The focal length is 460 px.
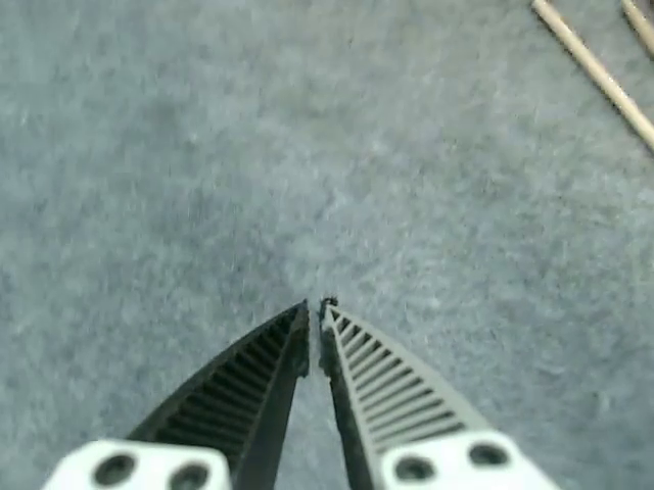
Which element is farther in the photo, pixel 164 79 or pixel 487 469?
pixel 164 79

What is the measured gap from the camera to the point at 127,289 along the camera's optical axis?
206mm

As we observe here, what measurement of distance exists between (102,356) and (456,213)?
16.5cm

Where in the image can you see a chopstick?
(598,71)

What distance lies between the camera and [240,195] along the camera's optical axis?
0.217 m

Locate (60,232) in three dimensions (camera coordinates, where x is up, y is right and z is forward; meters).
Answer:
(0.006, -0.124, 0.217)

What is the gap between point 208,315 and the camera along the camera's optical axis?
0.199 metres

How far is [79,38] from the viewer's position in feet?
0.832

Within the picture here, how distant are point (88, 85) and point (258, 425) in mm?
224

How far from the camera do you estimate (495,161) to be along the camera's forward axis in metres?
0.214

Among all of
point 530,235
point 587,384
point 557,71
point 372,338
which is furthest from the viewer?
point 557,71

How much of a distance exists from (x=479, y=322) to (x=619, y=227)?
0.248 feet

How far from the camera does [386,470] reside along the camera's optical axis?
7.4cm

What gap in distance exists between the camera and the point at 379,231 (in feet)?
0.677

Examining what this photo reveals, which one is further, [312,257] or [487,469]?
[312,257]

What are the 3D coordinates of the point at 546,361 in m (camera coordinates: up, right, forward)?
(-0.047, 0.087, 0.184)

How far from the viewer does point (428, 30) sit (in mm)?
241

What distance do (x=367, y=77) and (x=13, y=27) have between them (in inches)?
7.98
